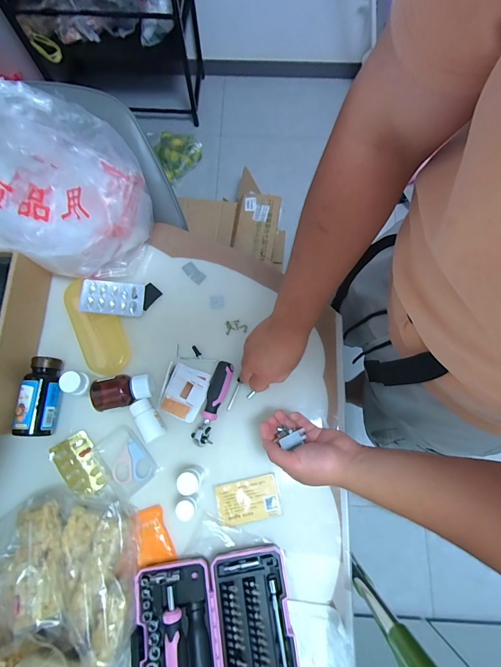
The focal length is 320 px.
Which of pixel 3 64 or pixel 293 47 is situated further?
pixel 293 47

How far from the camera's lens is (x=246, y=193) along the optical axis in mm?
1213

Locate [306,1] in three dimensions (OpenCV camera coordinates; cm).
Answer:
(24.6, -145.1, 141.1)

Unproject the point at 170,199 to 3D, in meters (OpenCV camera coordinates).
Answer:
(-0.131, -0.221, 0.533)

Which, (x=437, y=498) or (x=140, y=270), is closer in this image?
(x=437, y=498)

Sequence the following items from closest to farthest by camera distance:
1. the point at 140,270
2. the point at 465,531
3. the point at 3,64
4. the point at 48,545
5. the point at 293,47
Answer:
the point at 465,531, the point at 48,545, the point at 140,270, the point at 3,64, the point at 293,47

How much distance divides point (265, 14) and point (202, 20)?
28.7 centimetres

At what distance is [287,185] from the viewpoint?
4.692 feet

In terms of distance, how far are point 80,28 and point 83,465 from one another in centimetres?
154.8

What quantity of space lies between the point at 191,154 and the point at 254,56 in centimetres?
61.6

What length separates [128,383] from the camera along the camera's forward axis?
0.46m

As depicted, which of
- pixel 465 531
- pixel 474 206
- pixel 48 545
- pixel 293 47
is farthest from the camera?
pixel 293 47

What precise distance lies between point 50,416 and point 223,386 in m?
0.24

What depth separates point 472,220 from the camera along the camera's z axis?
0.19 meters

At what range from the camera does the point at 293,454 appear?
38.1 centimetres

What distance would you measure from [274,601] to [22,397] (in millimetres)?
423

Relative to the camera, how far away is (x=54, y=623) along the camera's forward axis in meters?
0.35

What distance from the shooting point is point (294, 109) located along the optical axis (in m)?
1.55

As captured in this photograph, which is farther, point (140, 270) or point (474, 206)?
point (140, 270)

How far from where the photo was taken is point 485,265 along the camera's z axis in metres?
0.20

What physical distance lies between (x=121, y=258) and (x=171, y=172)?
1.10 metres

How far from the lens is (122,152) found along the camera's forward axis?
487 millimetres

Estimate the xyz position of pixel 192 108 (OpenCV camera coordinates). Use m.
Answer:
(-0.270, -1.049, 1.504)
